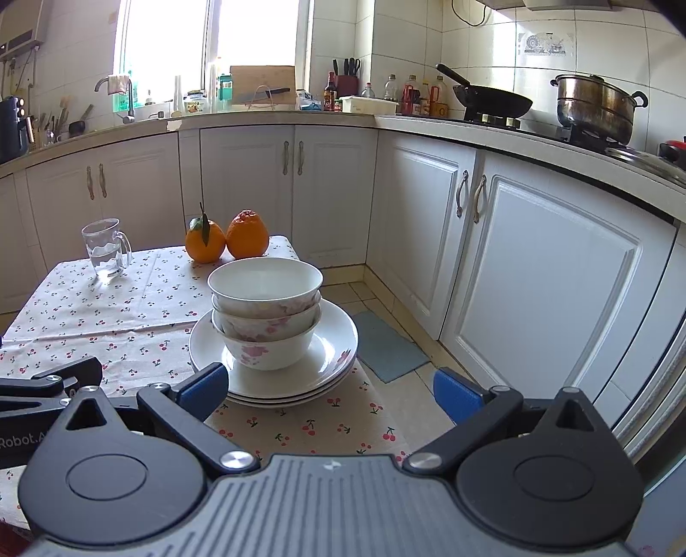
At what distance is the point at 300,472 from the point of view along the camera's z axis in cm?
5.1

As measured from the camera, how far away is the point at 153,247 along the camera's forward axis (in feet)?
3.90

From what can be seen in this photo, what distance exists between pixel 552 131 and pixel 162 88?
183.8 cm

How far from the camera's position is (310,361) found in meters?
0.33

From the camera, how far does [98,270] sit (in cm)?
47.8

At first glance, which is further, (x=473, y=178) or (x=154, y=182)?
(x=154, y=182)

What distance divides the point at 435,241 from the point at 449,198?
0.534ft

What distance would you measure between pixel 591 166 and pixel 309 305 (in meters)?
0.58

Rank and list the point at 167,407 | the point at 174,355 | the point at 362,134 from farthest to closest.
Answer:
the point at 362,134, the point at 174,355, the point at 167,407

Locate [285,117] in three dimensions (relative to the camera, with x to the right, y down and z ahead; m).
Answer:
(-0.182, -0.678, 1.079)

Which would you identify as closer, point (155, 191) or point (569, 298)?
point (569, 298)

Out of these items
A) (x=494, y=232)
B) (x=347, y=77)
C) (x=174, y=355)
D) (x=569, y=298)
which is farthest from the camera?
(x=347, y=77)

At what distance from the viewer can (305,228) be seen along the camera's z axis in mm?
1388

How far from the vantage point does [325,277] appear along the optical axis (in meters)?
1.54

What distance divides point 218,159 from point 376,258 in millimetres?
819

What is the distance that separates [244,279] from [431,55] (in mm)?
1751

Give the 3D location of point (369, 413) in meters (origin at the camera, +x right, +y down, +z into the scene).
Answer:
(0.036, 0.118, 0.299)

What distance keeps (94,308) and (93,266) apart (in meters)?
0.13

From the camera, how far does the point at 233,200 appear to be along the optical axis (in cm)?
121.8

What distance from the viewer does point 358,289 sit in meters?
1.55

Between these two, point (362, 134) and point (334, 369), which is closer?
point (334, 369)

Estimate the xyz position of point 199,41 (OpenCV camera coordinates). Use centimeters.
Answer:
(-72.5, -137.4, 120.8)

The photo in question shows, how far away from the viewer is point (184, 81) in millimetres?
1272
